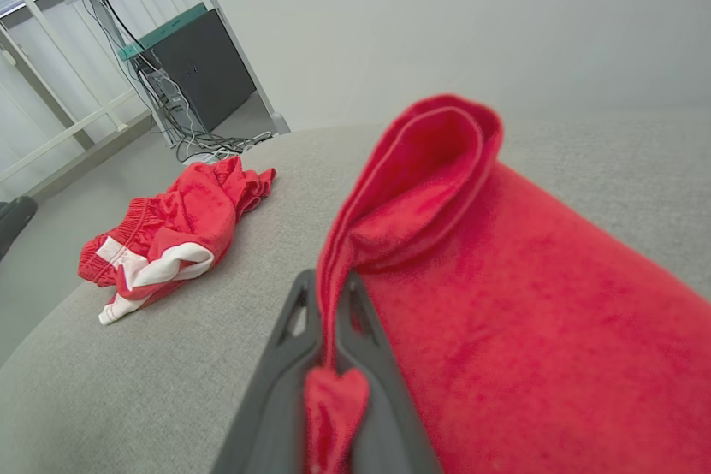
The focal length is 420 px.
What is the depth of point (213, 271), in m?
0.341
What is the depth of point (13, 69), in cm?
252.1
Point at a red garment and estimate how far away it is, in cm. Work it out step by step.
Position in the image: (123, 257)
Opposite edges: (94, 281), (274, 171)
Apparent size = √((274 − 94)² + (281 − 171)²) = 211 px
Physical size ≈ 19.7 cm
Distance from the camera = focal length × physical size ÷ apparent size = 420 × 19.7 ÷ 211 = 39.2 cm
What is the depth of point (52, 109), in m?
2.714
